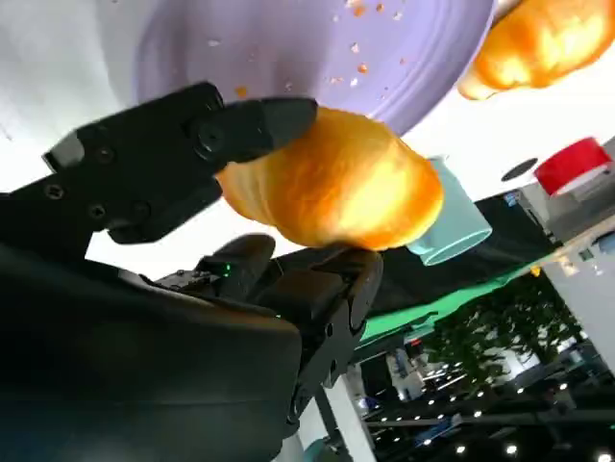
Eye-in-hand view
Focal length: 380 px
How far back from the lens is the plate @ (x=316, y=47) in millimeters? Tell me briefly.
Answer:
204 mm from the camera.
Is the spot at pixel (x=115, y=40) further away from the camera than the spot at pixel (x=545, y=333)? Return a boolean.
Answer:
False
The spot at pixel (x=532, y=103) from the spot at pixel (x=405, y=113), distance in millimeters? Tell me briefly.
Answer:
Just about 203 mm.
